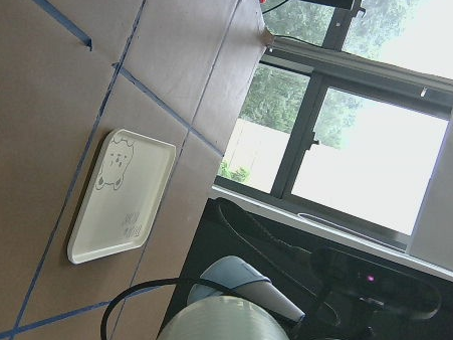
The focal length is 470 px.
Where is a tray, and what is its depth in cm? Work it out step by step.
Location: (134, 164)
Edge pixels: (103, 256), (144, 136)
Apparent size = √((144 - 103)² + (256 - 136)²) = 127 px
True size ≈ 22.3 cm
Depth = focal length × true size / apparent size = 470 × 22.3 / 127 = 82.5 cm
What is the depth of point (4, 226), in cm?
54.9
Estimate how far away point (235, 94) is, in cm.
134.1
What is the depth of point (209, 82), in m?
1.085
